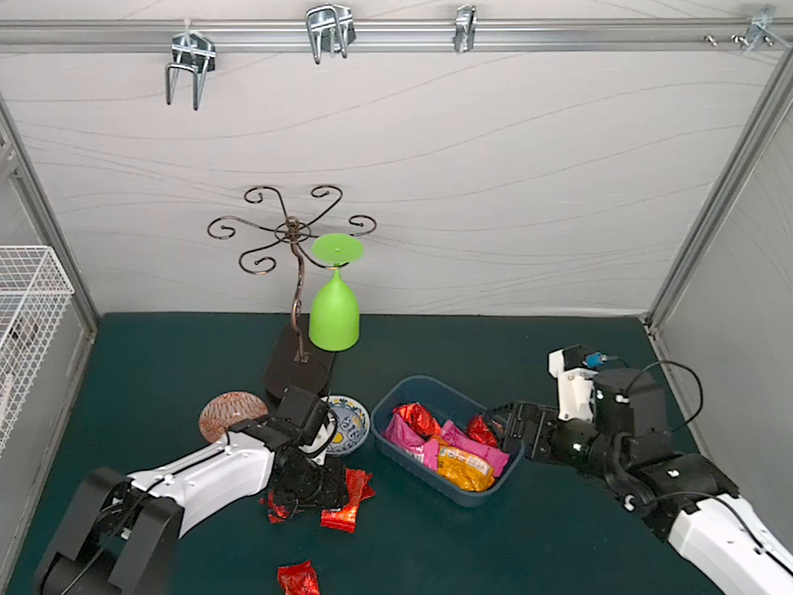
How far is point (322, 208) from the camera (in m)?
0.956
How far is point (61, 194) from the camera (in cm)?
104.1
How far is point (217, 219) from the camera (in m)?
0.915
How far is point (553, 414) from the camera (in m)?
0.707
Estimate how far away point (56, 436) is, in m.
1.118
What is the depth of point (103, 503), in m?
0.496
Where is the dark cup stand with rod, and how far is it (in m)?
(299, 369), 1.140 m
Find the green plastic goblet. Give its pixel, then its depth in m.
(334, 312), 0.919 m
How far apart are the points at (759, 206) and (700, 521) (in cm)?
68.5
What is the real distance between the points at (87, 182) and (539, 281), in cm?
86.1
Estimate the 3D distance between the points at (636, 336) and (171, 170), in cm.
96.2
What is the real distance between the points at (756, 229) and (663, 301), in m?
0.254
